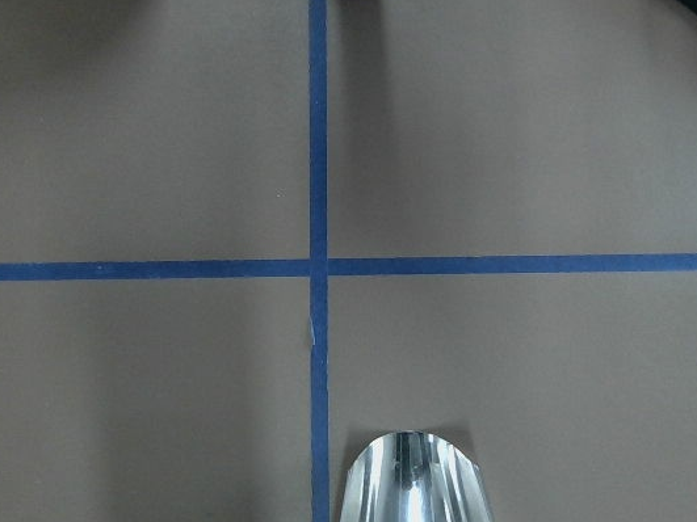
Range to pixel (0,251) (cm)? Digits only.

34.6

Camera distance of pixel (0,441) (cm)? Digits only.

34.4

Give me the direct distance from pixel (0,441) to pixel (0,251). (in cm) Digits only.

10.7

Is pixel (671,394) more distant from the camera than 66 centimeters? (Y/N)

N

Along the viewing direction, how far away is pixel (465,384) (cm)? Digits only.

34.8

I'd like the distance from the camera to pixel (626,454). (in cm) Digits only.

34.9

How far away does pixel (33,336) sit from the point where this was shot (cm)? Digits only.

34.6

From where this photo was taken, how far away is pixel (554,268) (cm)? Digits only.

35.0

